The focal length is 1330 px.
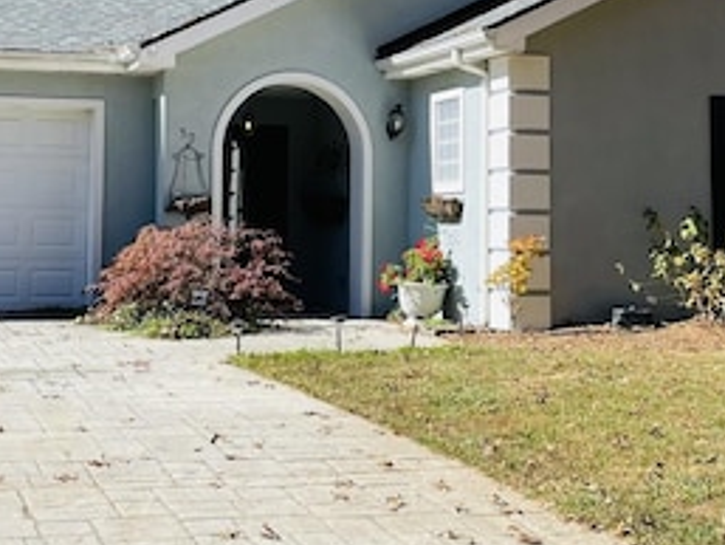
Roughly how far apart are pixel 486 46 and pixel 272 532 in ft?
24.3

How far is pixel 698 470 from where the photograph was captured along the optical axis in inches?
263

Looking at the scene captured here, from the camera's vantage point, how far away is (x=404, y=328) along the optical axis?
42.3 ft

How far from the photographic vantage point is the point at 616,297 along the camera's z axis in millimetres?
12707

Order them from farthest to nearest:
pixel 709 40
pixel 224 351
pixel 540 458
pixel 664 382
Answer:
pixel 709 40, pixel 224 351, pixel 664 382, pixel 540 458

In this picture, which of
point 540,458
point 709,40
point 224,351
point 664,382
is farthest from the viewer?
point 709,40

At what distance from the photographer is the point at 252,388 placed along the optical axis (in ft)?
29.7

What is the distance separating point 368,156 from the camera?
14.0 m

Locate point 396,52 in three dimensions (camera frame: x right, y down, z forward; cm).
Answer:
(35, -230, 1383)

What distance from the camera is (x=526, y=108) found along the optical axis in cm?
1214

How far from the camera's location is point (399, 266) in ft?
45.3

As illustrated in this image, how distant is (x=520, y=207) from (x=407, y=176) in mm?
2264

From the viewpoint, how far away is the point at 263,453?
22.9 ft

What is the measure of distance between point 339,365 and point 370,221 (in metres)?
4.24

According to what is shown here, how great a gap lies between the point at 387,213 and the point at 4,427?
7275 millimetres

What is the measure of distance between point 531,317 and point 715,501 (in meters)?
6.21

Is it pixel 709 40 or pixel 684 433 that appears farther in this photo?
pixel 709 40

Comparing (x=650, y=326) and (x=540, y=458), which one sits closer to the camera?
(x=540, y=458)

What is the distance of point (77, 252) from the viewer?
46.3 ft

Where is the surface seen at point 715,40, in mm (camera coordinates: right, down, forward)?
(3375, -2231, 12917)

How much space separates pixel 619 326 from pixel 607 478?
19.7ft

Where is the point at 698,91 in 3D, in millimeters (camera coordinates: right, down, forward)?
(3193, -1736, 12880)
